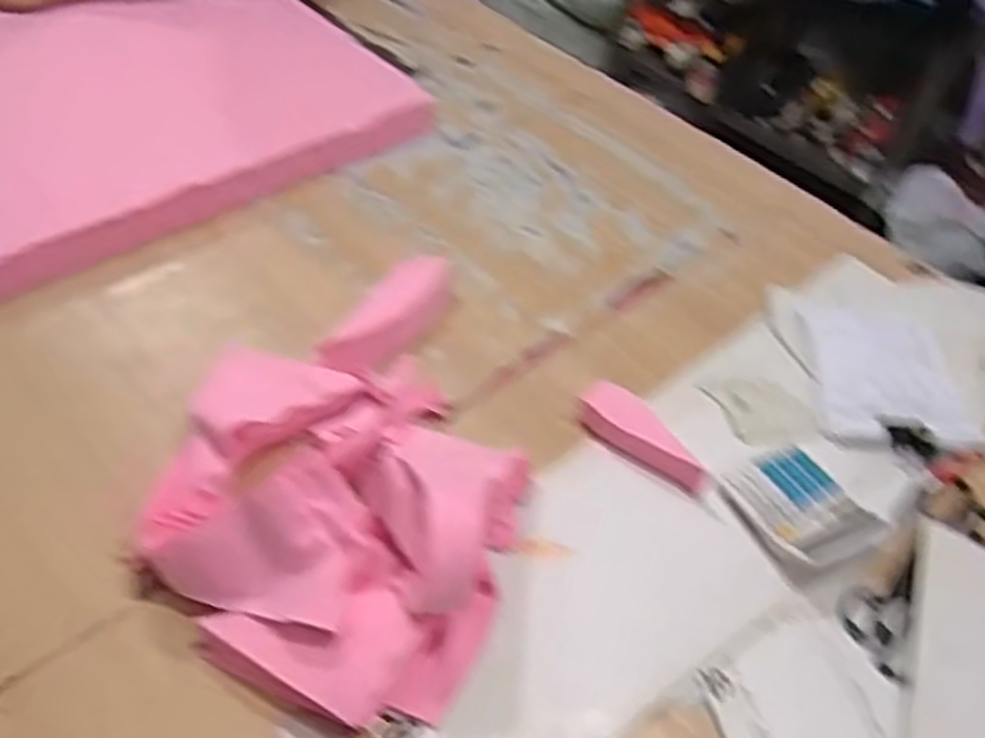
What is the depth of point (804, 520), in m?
0.891
